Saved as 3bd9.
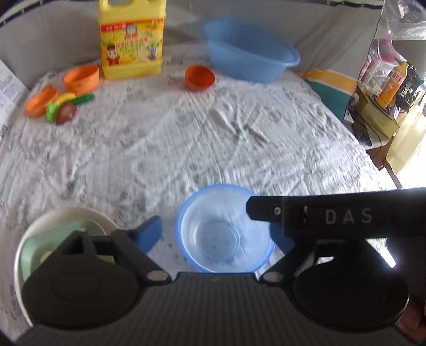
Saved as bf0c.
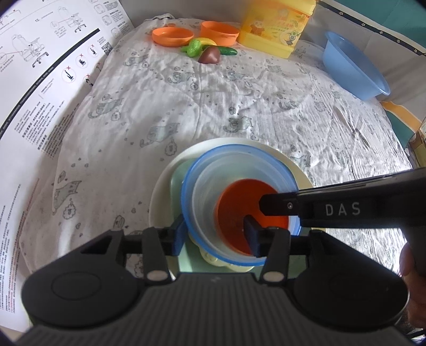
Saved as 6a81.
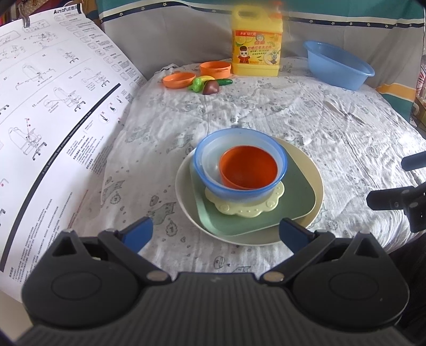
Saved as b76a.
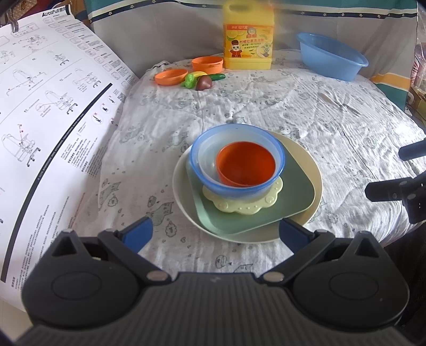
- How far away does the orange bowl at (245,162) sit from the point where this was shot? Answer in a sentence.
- Measured from the camera, the orange bowl at (245,162) is 22.7 cm away.
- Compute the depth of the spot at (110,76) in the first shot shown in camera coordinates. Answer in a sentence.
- The spot at (110,76) in the first shot shown is at a depth of 38.3 cm.
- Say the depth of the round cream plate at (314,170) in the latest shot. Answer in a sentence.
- Relative to the camera, the round cream plate at (314,170) in the latest shot sits at a depth of 23.3 cm.
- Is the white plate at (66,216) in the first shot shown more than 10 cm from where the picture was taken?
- yes
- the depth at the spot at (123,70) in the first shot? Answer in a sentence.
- The range from the camera to the spot at (123,70) in the first shot is 38.0 cm.
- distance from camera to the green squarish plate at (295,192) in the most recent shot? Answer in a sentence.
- The green squarish plate at (295,192) in the most recent shot has a depth from the camera of 22.0 cm.
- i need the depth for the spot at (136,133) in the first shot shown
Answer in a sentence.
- Seen from the camera, the spot at (136,133) in the first shot shown lies at a depth of 30.5 cm.
